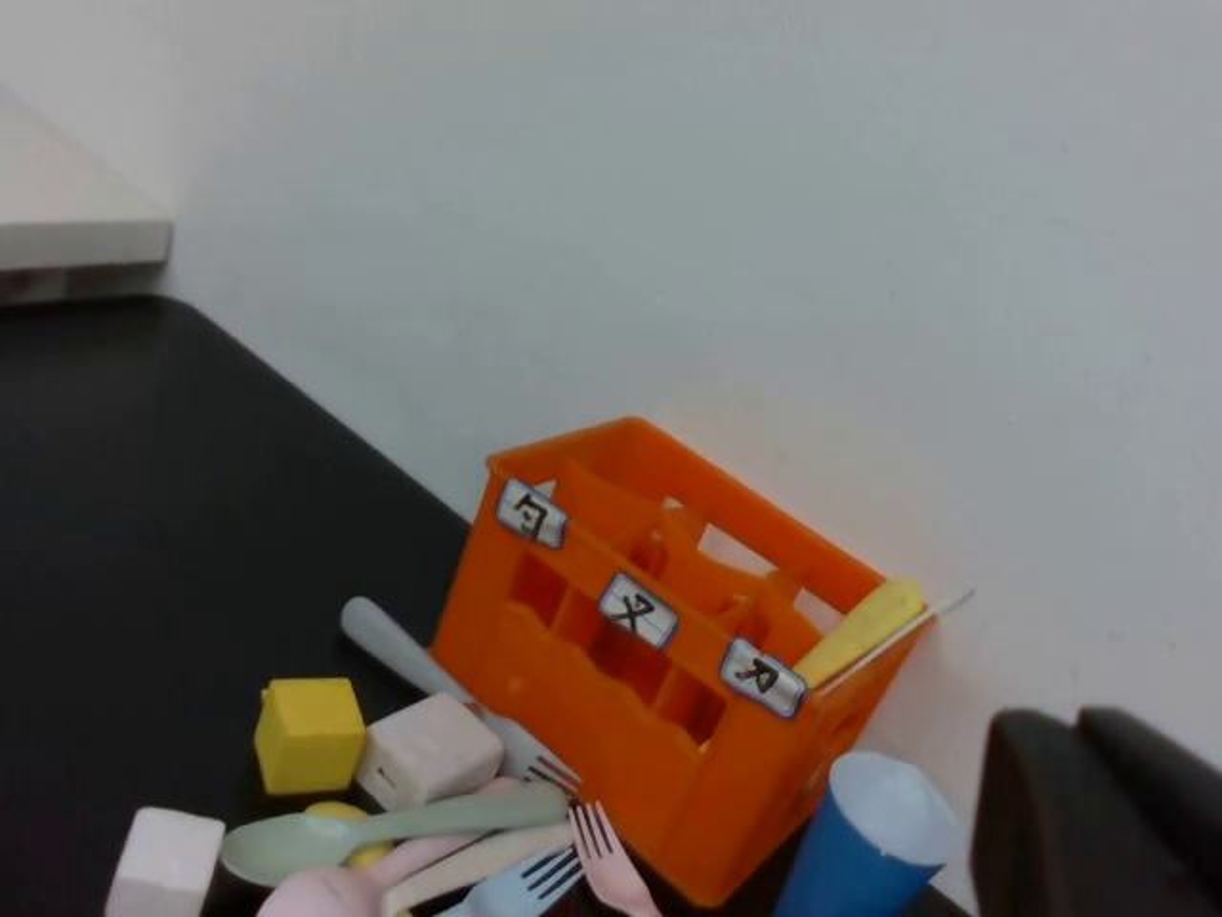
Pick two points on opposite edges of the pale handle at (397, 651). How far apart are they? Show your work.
Actual span ≈ 6.8 cm
Edges: (345, 605), (442, 692)
Apparent span = √((442 − 345)² + (692 − 605)²) = 130 px
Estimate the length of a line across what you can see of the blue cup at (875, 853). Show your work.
Actual span ≈ 5.0 cm
Edges: (810, 827), (932, 876)
Apparent span = √((932 − 810)² + (876 − 827)²) = 131 px
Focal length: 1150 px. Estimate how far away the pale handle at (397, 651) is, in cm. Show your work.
Distance = focal length × actual span ÷ apparent span = 1150 × 6.8 ÷ 130 = 60.2 cm
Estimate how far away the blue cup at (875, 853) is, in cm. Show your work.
Distance = focal length × actual span ÷ apparent span = 1150 × 5.0 ÷ 131 = 43.9 cm
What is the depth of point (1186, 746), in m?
0.538
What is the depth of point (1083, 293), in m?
0.521
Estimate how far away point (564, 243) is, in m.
0.660
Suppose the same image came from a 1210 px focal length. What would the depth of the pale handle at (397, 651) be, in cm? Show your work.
Distance = focal length × actual span ÷ apparent span = 1210 × 6.8 ÷ 130 = 63.3 cm
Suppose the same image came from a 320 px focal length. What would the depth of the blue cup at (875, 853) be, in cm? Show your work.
Distance = focal length × actual span ÷ apparent span = 320 × 5.0 ÷ 131 = 12.2 cm
